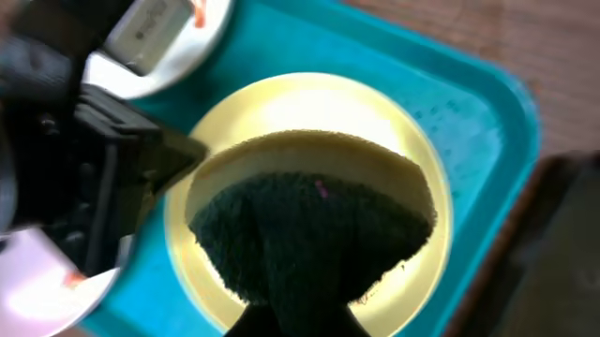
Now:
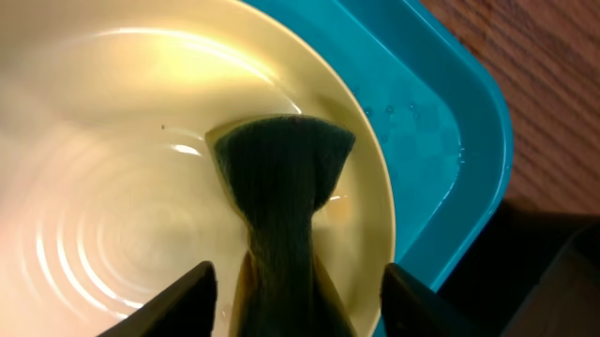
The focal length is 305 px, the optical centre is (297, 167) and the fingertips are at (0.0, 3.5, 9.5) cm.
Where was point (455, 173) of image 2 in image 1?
[497, 142]
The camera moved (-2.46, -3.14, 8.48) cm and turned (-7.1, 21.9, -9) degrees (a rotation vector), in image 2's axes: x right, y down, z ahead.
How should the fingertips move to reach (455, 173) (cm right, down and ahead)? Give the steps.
In image 1: (497, 142)
Lens distortion: small
Corrected for the turn = (497, 142) rotated by (7.1, -21.9, 9) degrees = (364, 129)
Parallax in x = 364 - 455 = -91 px
Pixels from centre = 364 - 297 = 67 px
Depth = (focal length · move right - pixels from centre · move ahead) / parallax = (305 · (-2.46) - 67 · 8.48) / (-91) = (-750.3 - 568.16) / (-91) = -1318.46 / (-91) = 14.5 cm
Right of the camera = (x - centre x) · depth / focal length = (455 - 297) · 14.5 / 305 = 7.5 cm
Down from the camera = (y - centre y) · depth / focal length = (173 - 167) · 14.5 / 305 = 0.3 cm
Offset = (right, down, depth) - fingertips = (7.5, 0.3, 14.5) - (0.0, 3.5, 9.5) = (7.5, -3.2, 5.0) cm
Between the fingers? no
